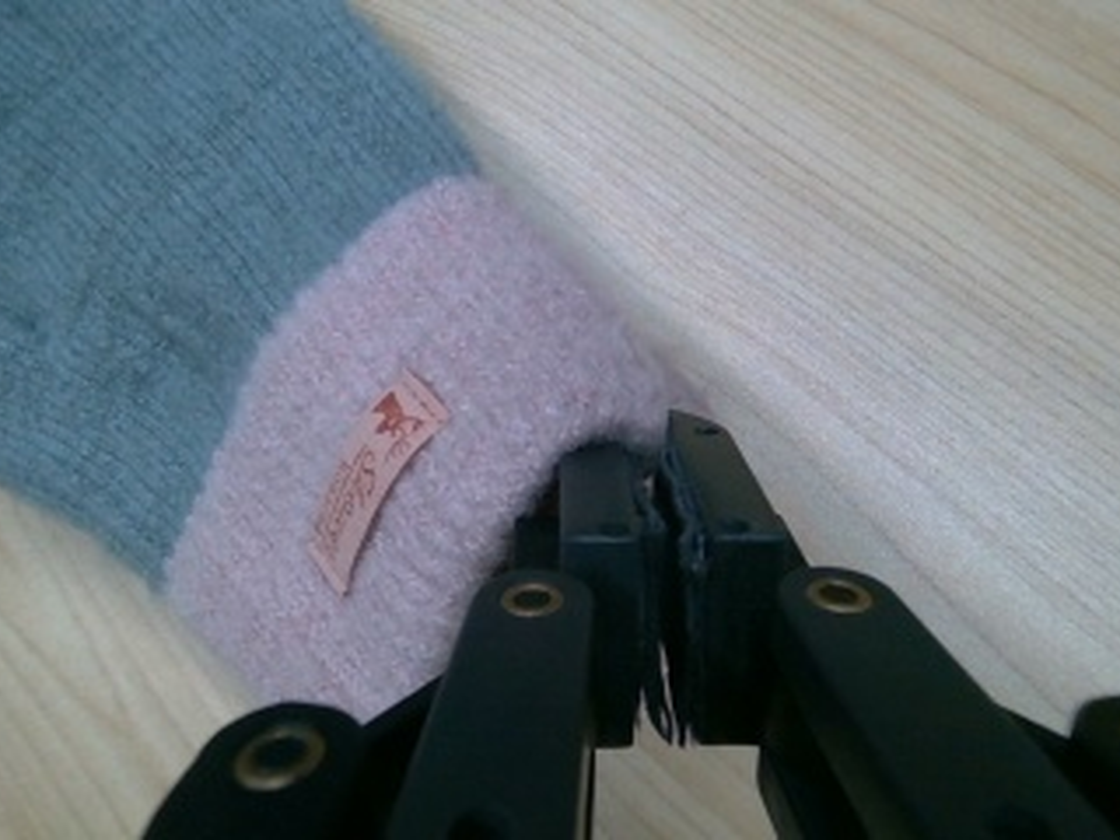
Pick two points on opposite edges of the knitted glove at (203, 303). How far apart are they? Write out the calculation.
Physical span ~ 11.0 cm
Edge pixels: (28, 491), (411, 83)
Span in pixels = sqrt((411 - 28)**2 + (491 - 83)**2) = 560 px
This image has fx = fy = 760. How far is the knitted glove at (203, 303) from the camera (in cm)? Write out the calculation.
Distance = focal length * physical span / span in pixels = 760 * 11.0 / 560 = 14.9 cm
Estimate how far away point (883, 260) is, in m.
0.16
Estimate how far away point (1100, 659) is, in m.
0.13
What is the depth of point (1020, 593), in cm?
13.8
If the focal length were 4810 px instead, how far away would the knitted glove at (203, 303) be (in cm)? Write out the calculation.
Distance = focal length * physical span / span in pixels = 4810 * 11.0 / 560 = 94.5 cm
